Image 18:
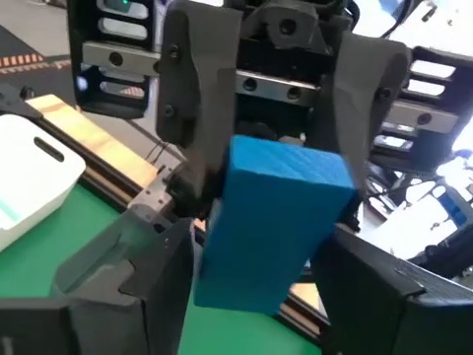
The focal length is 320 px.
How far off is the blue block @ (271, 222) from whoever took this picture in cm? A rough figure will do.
9 cm.
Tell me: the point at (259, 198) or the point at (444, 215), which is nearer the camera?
The point at (259, 198).
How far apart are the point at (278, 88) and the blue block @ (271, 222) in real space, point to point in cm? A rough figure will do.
Looks like 8 cm.
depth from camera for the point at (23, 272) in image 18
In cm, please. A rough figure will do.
It's 38 cm away.
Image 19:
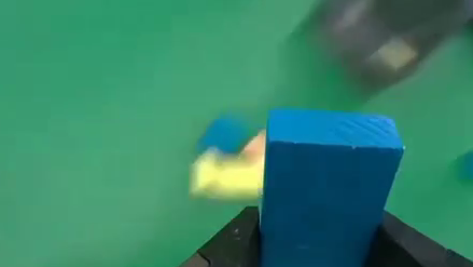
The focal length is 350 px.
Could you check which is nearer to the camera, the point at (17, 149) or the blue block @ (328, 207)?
The blue block @ (328, 207) is nearer.
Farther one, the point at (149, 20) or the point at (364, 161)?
It's the point at (149, 20).
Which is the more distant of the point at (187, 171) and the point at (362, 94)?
The point at (362, 94) sits farther back.
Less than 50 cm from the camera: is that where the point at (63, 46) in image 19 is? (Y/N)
Y
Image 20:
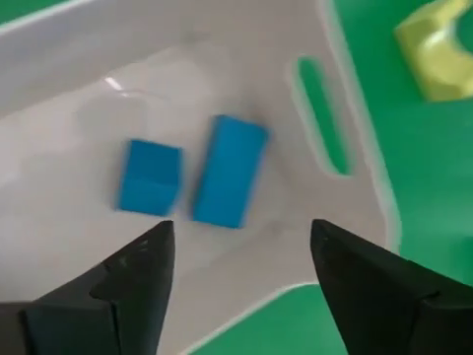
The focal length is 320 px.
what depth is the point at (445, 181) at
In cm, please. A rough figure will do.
That's 27 cm.
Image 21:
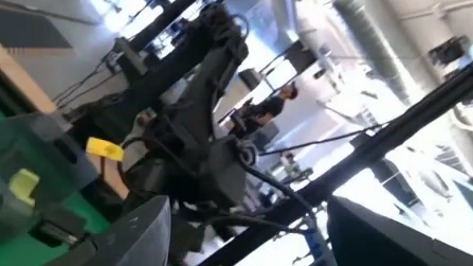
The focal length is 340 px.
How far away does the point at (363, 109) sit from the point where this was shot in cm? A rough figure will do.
Roughly 445 cm from the viewpoint.
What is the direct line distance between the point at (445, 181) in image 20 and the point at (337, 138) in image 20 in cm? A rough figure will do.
Around 11 cm.
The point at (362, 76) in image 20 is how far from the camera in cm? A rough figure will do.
Roughly 23 cm from the viewpoint.
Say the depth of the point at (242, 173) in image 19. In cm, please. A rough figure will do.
Its depth is about 32 cm.
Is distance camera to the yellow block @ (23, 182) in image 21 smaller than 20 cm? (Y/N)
N
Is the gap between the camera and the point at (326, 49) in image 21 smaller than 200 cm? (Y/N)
N
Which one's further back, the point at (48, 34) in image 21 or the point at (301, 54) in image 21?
The point at (301, 54) in image 21 is the more distant one.
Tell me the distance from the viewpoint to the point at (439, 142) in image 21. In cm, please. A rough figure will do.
The camera is 434 cm from the point at (439, 142) in image 21.
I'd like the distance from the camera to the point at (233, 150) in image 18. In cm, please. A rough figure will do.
8 cm.
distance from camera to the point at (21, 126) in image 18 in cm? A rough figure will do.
46 cm or so.
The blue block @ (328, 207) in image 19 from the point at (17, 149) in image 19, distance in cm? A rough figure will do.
About 30 cm, straight-line.
